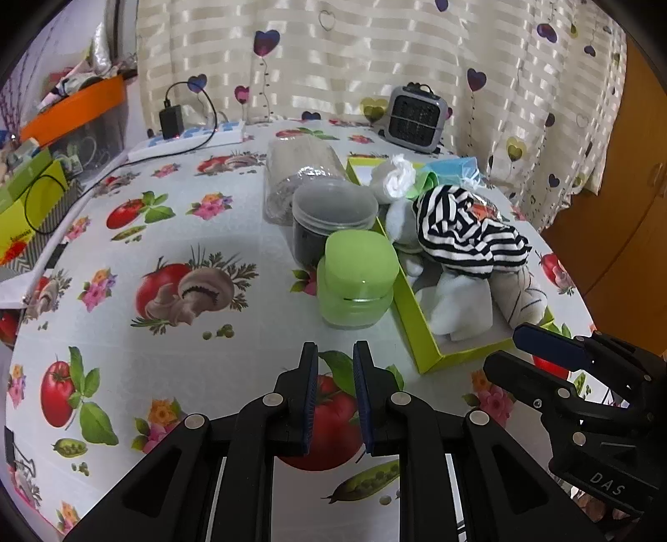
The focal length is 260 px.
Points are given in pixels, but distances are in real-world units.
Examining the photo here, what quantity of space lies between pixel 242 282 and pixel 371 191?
139 mm

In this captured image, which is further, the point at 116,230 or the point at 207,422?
the point at 116,230

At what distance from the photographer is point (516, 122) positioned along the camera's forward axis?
460 millimetres

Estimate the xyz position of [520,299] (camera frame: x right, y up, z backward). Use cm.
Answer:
(16.5, -1.4, -18.2)

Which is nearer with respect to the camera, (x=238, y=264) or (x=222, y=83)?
(x=238, y=264)

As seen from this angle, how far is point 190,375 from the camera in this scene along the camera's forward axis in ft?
0.512

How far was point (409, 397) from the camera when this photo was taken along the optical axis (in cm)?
7.7

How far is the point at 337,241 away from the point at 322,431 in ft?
0.409

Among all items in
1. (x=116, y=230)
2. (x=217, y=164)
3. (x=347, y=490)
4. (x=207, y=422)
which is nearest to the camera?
(x=207, y=422)

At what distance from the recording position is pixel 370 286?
0.152 meters

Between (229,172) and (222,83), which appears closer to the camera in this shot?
(229,172)

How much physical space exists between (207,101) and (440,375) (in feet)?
2.154

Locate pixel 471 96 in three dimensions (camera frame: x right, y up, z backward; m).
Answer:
(0.354, 0.477, -0.452)

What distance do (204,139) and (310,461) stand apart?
20.41 inches

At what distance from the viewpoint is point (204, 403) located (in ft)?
0.478

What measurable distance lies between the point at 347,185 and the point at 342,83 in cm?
43.8

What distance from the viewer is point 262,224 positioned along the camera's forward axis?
0.262 metres

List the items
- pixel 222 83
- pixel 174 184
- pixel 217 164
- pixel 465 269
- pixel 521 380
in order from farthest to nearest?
pixel 222 83, pixel 217 164, pixel 174 184, pixel 465 269, pixel 521 380

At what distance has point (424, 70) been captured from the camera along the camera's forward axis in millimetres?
432

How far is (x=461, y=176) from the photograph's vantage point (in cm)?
24.6

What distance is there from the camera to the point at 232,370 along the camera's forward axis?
0.537ft

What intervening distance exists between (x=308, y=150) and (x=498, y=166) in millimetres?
603

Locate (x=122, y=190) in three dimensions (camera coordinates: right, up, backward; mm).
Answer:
(-349, 154, -299)
